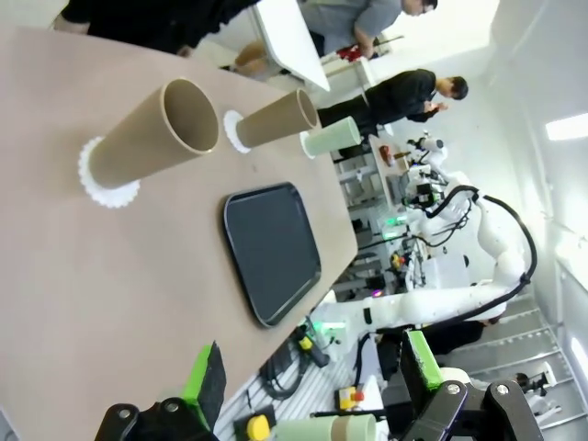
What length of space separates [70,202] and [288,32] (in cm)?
110.0

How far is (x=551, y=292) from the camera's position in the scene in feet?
10.43

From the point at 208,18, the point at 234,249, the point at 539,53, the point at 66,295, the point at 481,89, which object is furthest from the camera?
the point at 481,89

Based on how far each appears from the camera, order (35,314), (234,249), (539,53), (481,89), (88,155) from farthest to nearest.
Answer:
(481,89) > (539,53) > (234,249) > (88,155) > (35,314)

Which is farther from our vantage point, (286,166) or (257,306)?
(286,166)

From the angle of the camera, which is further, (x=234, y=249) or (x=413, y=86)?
(x=413, y=86)

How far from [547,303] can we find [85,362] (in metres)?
4.69

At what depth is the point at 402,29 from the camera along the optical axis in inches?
145.96

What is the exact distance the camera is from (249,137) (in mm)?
671

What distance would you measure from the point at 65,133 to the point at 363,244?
8.730 ft

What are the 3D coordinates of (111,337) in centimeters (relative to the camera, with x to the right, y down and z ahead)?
(-20.9, 12.9, 32.9)

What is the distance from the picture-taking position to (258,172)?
71.0 cm

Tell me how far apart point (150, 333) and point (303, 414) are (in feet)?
2.44

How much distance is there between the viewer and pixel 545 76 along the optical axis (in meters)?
2.05

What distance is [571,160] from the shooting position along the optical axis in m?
2.09

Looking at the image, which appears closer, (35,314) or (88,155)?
(35,314)

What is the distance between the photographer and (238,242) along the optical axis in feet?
1.93

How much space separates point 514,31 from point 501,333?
338.3 cm

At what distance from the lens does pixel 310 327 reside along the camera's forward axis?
3.562 ft

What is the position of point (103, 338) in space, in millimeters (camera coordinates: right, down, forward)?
(-214, 127, 319)

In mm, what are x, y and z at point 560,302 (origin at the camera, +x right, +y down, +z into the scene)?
(3024, 872, 2830)

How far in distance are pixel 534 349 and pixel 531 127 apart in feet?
8.14

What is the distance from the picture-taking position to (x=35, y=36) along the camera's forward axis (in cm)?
27.4
